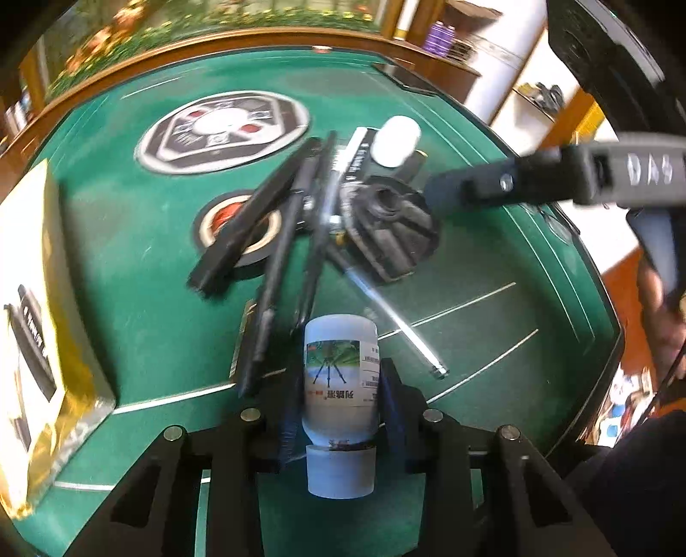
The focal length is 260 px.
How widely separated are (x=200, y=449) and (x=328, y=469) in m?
0.052

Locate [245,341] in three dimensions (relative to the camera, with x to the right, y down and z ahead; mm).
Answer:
(-49, 24, 130)

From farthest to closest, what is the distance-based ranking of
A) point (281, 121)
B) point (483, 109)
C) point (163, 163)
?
point (483, 109)
point (281, 121)
point (163, 163)

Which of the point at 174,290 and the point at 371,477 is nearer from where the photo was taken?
the point at 371,477

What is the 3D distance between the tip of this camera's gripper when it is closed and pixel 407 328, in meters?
0.051

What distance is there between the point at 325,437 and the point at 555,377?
20.5cm

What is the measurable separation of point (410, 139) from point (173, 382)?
0.870 ft

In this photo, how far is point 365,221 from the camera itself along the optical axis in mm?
149

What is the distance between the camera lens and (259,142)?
211 millimetres

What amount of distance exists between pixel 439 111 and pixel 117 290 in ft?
1.604

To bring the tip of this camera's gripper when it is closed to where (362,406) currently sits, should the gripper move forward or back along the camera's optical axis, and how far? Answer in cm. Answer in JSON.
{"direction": "back", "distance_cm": 3.4}

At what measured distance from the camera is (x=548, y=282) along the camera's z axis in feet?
0.685

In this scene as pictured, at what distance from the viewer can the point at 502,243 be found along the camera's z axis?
214mm

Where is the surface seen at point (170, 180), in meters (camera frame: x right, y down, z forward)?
(-0.144, -0.099, 0.176)

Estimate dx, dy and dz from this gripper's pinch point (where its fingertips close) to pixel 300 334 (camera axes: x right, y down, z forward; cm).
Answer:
(-2.1, -1.4, 1.1)

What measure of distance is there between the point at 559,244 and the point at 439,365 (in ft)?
0.864

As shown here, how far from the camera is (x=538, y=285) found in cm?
20.1

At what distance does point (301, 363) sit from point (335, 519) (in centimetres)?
9.0

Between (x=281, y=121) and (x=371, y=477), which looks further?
(x=281, y=121)

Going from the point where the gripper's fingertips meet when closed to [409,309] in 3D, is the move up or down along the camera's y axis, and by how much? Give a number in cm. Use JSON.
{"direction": "up", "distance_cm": 2.6}

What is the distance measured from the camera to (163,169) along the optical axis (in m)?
0.180

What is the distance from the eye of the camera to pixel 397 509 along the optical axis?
0.107m

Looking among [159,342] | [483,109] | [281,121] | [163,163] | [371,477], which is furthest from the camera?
[483,109]

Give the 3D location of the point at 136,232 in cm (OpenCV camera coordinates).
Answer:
(-15.1, -4.7, 15.0)

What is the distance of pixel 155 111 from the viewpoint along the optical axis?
22.7 cm

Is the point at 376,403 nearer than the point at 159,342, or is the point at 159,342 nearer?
the point at 376,403

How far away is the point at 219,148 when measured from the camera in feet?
0.656
